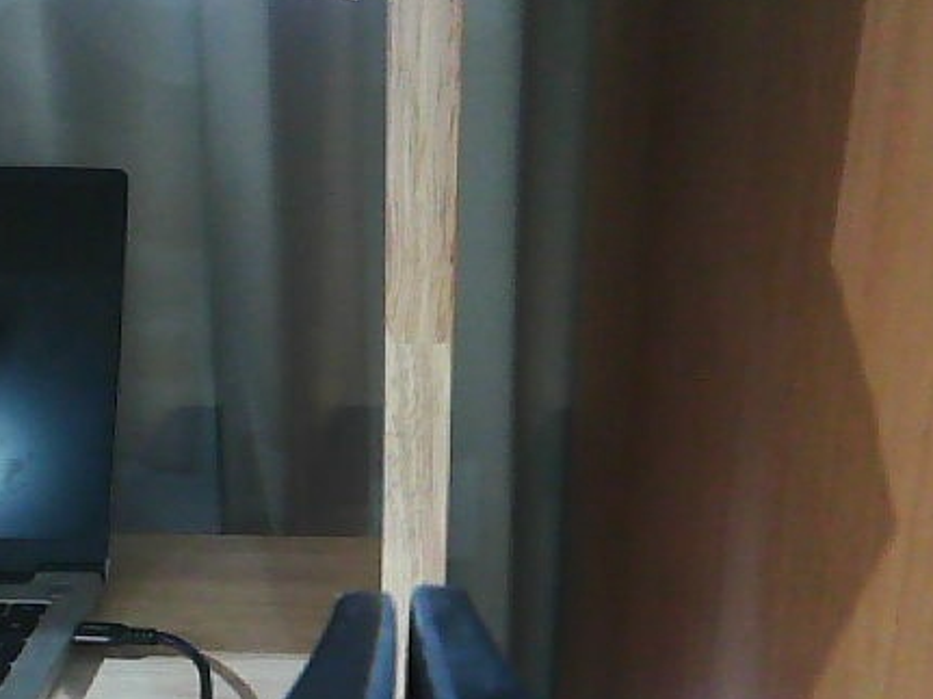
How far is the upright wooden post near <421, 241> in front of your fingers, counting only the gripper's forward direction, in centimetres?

16.7 centimetres

